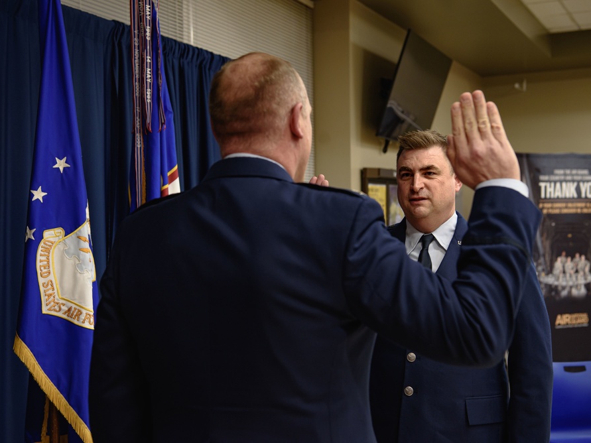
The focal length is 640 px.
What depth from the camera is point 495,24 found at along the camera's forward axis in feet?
18.7

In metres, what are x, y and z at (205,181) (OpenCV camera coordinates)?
(-0.15, -0.07, 1.11)

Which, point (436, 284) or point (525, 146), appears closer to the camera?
point (436, 284)

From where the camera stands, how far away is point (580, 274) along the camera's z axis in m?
6.25

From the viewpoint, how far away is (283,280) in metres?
0.98

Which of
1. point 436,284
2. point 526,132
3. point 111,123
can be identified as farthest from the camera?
point 526,132

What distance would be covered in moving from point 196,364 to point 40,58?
194 cm

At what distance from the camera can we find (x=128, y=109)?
10.7ft

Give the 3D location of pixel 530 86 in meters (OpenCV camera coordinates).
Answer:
(2.85, -1.64, 7.74)

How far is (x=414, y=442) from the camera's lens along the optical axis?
1.75 meters

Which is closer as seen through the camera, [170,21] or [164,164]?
[164,164]

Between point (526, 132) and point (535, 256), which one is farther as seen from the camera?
point (526, 132)

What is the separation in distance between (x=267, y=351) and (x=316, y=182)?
640mm

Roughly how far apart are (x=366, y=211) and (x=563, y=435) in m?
2.58

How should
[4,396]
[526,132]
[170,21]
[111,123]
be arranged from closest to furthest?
[4,396] < [111,123] < [170,21] < [526,132]

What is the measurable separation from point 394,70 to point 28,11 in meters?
3.14

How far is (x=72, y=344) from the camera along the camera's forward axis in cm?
241

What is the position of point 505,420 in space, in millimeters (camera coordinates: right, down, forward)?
(577, 549, 1759)

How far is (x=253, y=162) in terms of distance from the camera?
106 centimetres

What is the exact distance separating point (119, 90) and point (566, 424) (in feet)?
9.11

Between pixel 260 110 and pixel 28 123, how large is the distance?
210cm

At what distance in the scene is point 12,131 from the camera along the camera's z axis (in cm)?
277

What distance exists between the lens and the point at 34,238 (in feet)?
7.81
